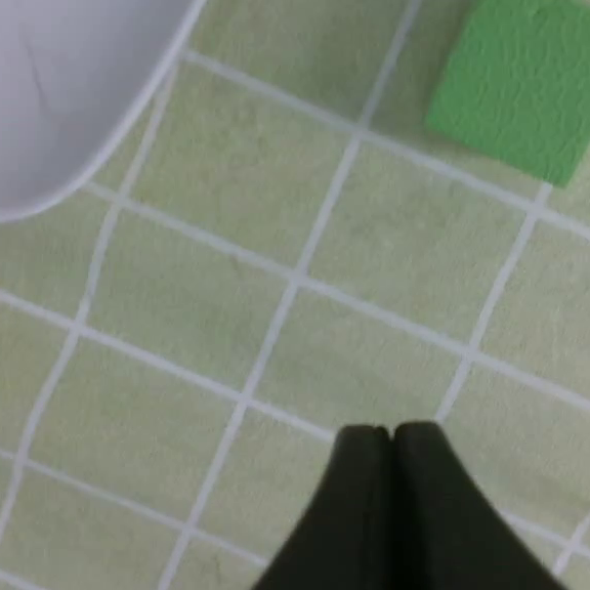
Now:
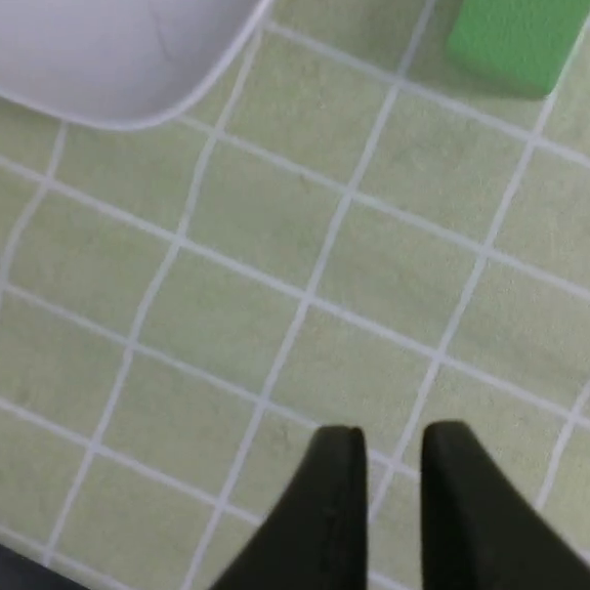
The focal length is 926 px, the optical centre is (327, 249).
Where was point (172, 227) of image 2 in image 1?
[69, 313]
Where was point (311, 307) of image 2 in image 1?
[250, 411]
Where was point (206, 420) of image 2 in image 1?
[122, 543]
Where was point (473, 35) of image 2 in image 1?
[460, 106]
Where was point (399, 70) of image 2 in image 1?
[362, 117]
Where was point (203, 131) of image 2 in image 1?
[103, 197]
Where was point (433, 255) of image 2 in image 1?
[403, 353]
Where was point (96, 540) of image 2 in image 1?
out of view
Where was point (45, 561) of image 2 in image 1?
out of view
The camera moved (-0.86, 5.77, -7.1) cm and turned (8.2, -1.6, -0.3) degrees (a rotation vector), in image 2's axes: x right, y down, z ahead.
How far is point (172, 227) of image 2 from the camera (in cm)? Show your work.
In image 1: (69, 313)
Lens distortion: small
With the camera's turn undone = (69, 313) rotated by (-8.2, 1.6, 0.3) degrees = (91, 446)
Parallax in y = 446 - 227 = 219 px
Pixels from centre = 446 - 249 = 197 px
Depth = (focal length * move down - pixels from centre * move ahead) / parallax = (926 * 5.77 - 197 * (-7.1)) / 219 = (5343.02 - (-1398.7)) / 219 = 6741.72 / 219 = 30.8 cm
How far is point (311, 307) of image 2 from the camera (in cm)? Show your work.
In image 1: (250, 411)
Lens distortion: small
With the camera's turn undone = (250, 411) rotated by (-8.2, 1.6, 0.3) degrees = (272, 551)
Parallax in y = 551 - 307 = 244 px
Pixels from centre = 551 - 249 = 302 px
Depth = (focal length * move down - pixels from centre * move ahead) / parallax = (926 * 5.77 - 302 * (-7.1)) / 244 = (5343.02 - (-2144.2)) / 244 = 7487.22 / 244 = 30.7 cm
